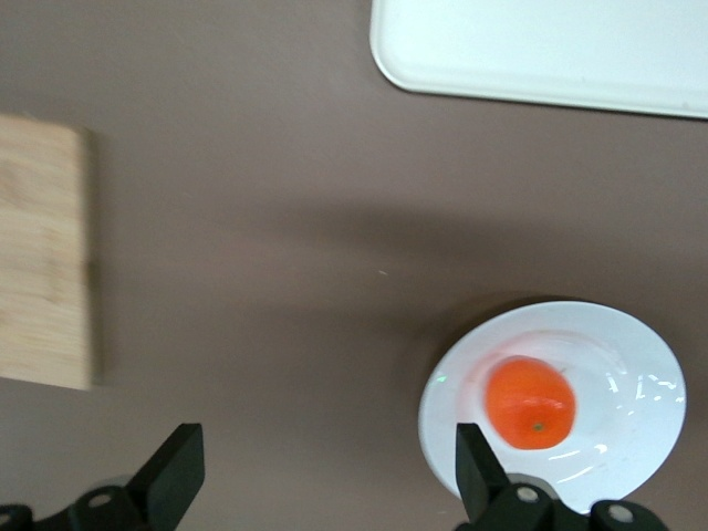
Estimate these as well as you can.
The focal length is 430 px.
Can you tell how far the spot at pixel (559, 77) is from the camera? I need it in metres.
Approximately 0.316 metres.

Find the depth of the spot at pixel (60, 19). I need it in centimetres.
Approximately 31.8 centimetres.

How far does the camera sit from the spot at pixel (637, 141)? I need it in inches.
Approximately 12.9 inches.

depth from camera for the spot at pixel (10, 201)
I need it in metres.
Approximately 0.349 metres.

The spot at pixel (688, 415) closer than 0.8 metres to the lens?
Yes.

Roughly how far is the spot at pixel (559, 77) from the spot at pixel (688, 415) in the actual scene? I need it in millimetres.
Approximately 331 millimetres.

